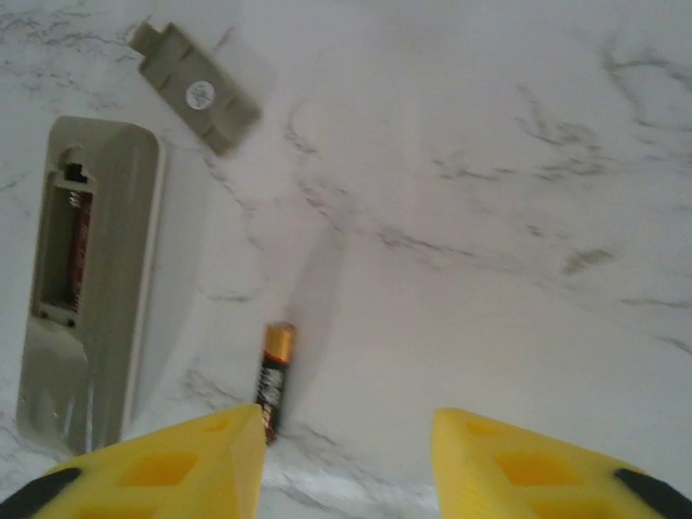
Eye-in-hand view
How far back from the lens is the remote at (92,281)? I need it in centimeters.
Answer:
15.4 centimeters
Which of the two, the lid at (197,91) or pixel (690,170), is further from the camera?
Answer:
the lid at (197,91)
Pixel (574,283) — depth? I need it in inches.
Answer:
4.9 inches
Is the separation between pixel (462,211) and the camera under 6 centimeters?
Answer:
no
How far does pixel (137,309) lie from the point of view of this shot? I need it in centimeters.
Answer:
16.5 centimeters
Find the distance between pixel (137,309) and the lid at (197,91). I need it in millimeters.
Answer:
87 millimeters
